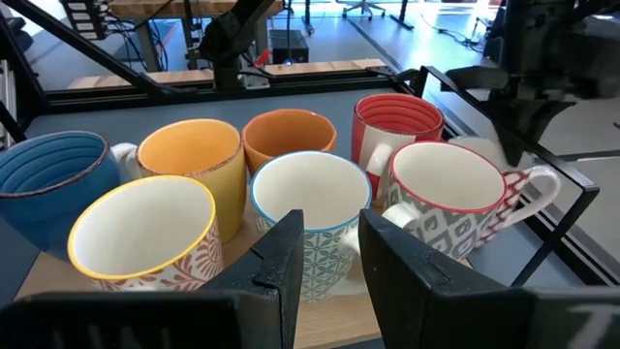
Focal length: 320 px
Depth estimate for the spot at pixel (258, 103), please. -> about 0.623 m
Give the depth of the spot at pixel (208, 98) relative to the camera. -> about 0.621 m
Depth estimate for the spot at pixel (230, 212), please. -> about 0.274 m
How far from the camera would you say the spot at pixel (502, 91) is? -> about 0.280 m
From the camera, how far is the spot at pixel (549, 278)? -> about 0.331 m
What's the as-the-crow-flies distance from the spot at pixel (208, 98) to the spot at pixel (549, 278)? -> about 0.595 m
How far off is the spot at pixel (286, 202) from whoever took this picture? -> about 0.245 m
